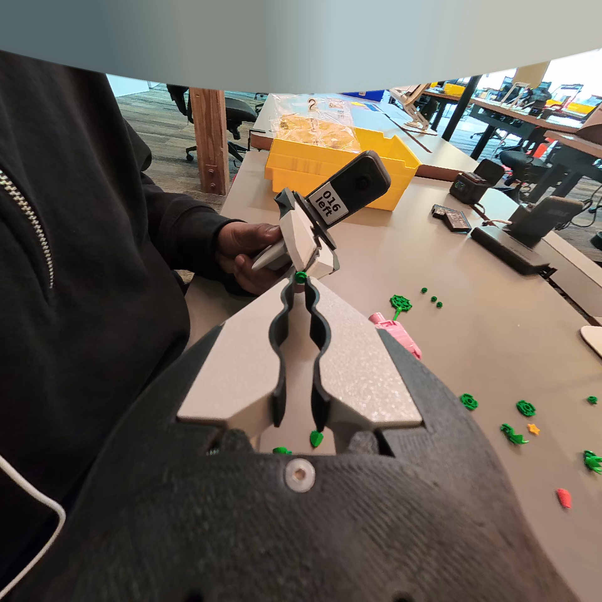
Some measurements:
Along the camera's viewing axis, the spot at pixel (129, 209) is 25.0 centimetres out.
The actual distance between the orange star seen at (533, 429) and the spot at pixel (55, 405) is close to 38.0 centimetres.
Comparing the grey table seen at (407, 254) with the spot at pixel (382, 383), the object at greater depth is the grey table seen at (407, 254).
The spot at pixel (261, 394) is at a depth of 6.9 centimetres.
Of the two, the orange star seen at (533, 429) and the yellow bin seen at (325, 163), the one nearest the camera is the orange star.
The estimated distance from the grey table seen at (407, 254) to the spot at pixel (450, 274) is 7.5 centimetres.
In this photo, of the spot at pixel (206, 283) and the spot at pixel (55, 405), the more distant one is the spot at pixel (206, 283).
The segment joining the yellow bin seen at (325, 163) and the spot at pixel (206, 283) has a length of 32.7 centimetres.
